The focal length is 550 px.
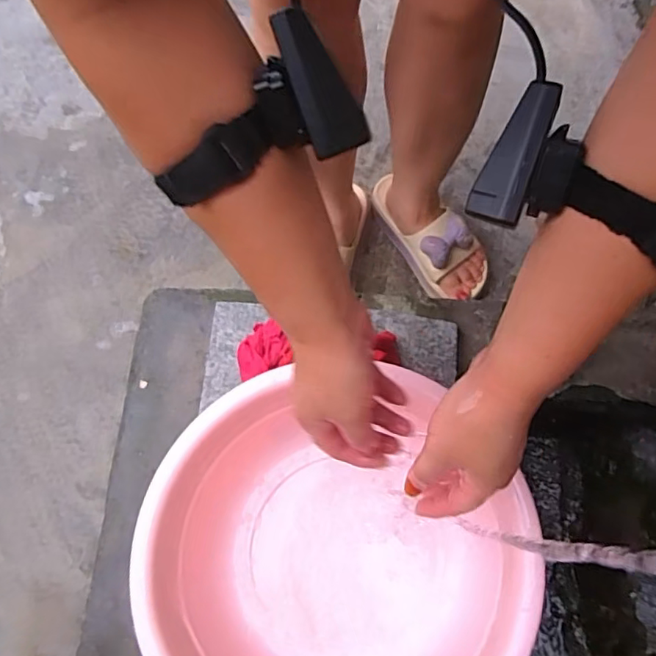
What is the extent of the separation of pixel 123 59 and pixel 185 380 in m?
0.459

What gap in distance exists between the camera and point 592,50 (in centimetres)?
97.3

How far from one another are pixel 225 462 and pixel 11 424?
1.686 feet

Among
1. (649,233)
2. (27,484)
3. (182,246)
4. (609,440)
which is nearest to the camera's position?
(649,233)

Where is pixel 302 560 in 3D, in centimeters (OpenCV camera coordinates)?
(-2.7, 25.3, 57.3)

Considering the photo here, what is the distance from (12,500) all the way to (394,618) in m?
0.639

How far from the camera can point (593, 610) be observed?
63.6cm

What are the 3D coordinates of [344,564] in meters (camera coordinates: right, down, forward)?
(0.018, 0.255, 0.566)

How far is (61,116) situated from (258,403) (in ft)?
2.710

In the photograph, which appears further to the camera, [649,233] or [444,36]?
[444,36]

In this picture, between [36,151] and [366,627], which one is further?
[36,151]

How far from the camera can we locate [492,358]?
12.49 inches

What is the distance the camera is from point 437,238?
0.801 meters

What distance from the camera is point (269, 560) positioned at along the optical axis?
574mm

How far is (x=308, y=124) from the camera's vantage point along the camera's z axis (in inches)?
11.67

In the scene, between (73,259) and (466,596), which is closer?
(466,596)

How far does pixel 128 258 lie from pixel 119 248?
28mm

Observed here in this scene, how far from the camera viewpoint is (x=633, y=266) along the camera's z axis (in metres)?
0.260

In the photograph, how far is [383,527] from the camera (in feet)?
1.873

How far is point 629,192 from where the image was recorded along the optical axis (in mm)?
252

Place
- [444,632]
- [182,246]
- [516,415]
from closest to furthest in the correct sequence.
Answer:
[516,415] < [444,632] < [182,246]

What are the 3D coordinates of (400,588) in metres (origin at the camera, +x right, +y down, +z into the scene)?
(0.076, 0.273, 0.543)

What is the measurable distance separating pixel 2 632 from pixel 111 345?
0.445m
